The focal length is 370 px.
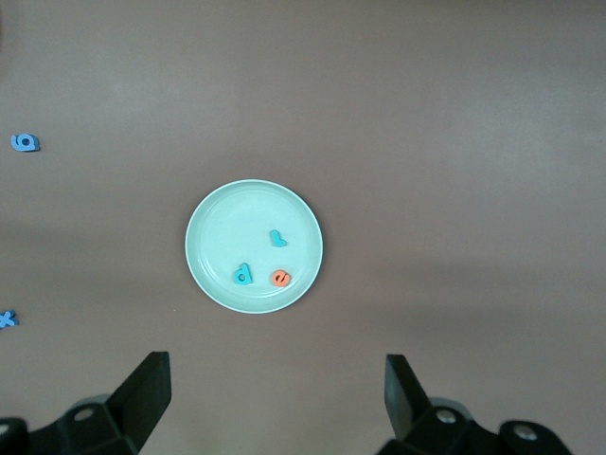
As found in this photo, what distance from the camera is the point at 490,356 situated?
22.77 inches

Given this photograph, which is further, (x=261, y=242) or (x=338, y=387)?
(x=338, y=387)

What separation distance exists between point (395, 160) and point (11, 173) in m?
0.565

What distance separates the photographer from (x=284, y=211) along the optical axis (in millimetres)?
537

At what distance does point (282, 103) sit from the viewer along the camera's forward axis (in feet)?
1.699

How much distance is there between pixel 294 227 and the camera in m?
0.541

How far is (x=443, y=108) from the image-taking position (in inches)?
20.34

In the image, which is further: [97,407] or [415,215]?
[415,215]

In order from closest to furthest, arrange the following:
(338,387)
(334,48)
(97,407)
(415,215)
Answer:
(97,407)
(334,48)
(415,215)
(338,387)

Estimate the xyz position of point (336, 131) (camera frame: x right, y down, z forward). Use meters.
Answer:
(0.045, -0.139, 0.524)

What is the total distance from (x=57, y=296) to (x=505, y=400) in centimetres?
73.6

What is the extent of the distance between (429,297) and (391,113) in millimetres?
281

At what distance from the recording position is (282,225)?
1.776 ft

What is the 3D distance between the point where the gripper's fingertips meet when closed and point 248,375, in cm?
46.8

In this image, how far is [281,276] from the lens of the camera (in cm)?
55.1

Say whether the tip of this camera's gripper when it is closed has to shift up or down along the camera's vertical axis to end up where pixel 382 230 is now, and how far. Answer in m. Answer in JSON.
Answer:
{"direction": "up", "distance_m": 0.057}

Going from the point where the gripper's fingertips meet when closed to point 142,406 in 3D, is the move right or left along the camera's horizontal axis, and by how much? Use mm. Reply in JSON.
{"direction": "left", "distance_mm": 45}

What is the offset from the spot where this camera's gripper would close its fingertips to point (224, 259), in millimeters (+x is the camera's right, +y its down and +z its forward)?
(-110, -14, 386)

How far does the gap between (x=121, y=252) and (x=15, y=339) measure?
0.768 feet

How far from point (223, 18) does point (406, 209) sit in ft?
1.219

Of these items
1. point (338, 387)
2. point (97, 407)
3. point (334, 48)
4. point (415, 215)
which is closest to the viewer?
point (97, 407)

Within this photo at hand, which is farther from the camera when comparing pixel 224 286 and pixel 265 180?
pixel 224 286

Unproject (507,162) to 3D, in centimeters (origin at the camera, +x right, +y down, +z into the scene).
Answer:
(29.3, -9.6, 52.9)

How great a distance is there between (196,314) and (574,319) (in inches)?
23.26

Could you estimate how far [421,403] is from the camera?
114 millimetres

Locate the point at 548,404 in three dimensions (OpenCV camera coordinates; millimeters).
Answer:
(395, 285, 590)

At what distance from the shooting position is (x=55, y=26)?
50.3 cm
